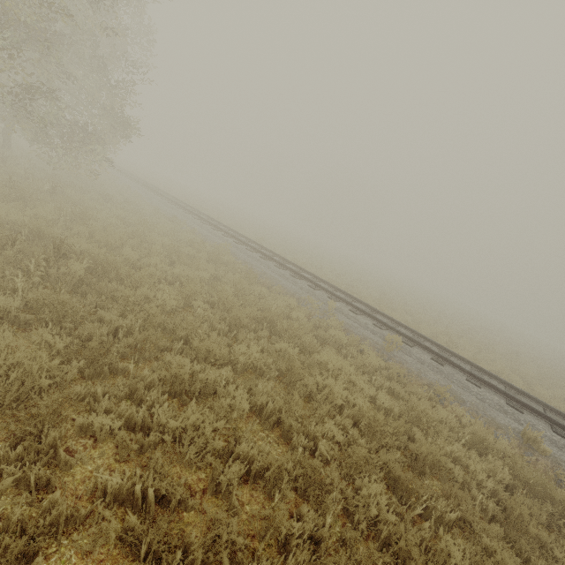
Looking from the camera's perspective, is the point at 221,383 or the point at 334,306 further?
the point at 334,306

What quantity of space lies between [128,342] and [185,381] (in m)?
1.11

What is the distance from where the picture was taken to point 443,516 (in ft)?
12.8

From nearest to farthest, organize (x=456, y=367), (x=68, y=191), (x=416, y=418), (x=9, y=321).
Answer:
(x=9, y=321), (x=416, y=418), (x=456, y=367), (x=68, y=191)

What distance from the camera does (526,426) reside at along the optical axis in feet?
22.3

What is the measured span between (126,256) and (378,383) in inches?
289

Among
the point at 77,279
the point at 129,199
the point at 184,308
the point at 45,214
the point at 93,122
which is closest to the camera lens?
the point at 77,279

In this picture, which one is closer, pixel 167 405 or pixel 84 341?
pixel 167 405

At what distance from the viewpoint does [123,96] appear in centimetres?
1395

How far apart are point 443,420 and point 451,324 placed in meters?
16.7

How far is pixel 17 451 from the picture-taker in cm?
256

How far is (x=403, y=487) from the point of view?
395cm

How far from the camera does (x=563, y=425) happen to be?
762cm

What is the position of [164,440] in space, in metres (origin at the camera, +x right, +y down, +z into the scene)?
(-1.44, 1.93, 3.44)

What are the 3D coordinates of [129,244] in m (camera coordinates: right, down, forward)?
(-4.87, -1.22, 8.98)

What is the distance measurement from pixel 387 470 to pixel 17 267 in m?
7.22

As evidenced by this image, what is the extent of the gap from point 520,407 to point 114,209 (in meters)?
15.8

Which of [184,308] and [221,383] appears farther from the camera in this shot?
[184,308]

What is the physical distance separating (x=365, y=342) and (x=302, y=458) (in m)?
5.64

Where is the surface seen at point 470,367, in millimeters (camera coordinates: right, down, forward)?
(6838, 3105, 10297)

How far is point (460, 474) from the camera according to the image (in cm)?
477

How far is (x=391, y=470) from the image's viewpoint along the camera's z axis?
166 inches
